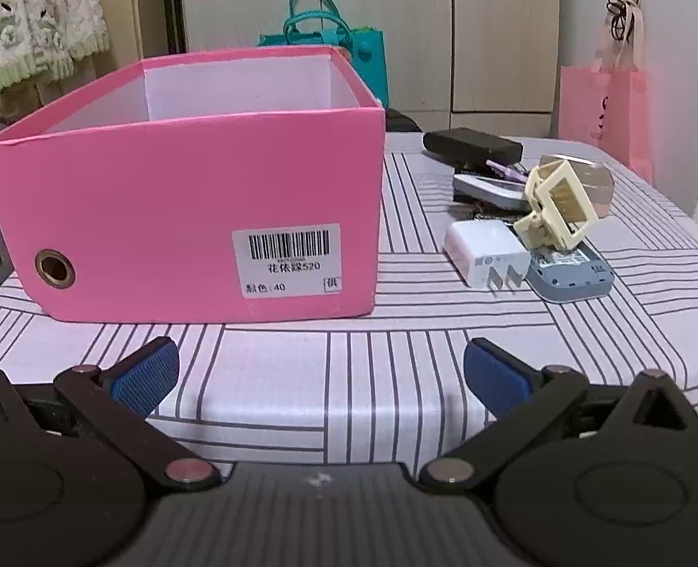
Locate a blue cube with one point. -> No blue cube visible.
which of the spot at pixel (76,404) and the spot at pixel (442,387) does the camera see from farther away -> spot at pixel (442,387)
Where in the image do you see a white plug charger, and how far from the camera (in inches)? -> (485,253), 10.0 in
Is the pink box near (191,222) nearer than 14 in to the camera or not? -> Yes.
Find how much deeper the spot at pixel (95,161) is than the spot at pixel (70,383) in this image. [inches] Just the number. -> 3.6
